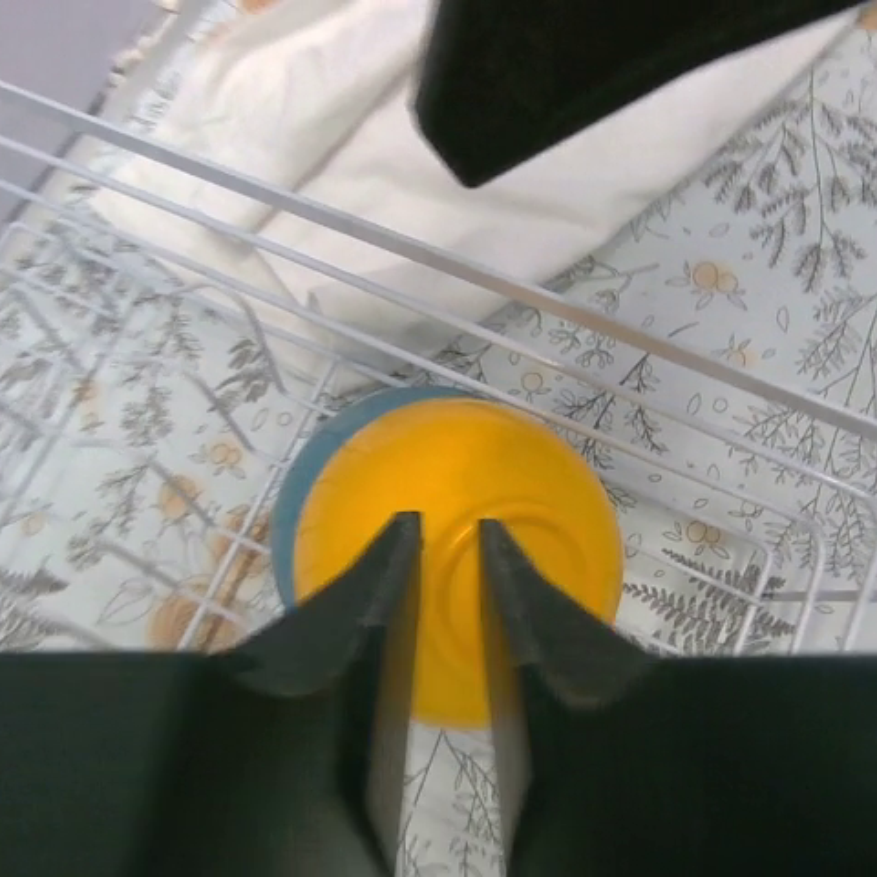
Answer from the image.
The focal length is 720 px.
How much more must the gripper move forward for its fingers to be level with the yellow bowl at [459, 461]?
About 4.5 cm.

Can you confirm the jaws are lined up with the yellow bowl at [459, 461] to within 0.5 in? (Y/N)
N.

